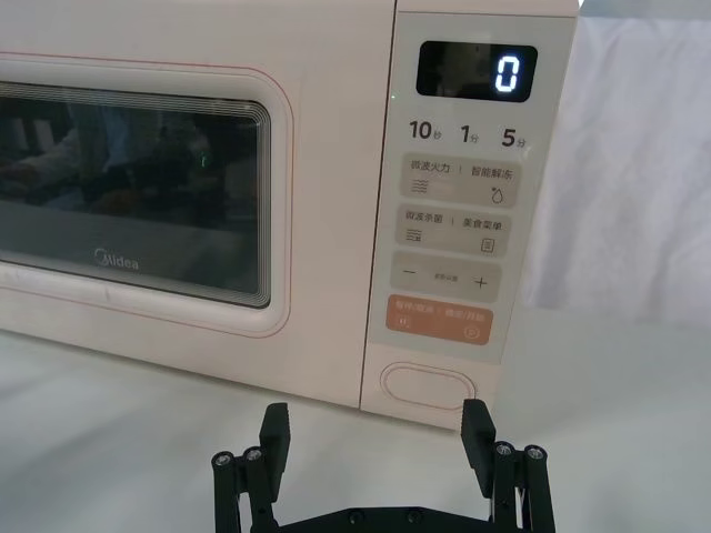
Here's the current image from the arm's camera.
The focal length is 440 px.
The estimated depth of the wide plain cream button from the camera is 10.3 inches.
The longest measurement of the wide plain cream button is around 2.2 inches.
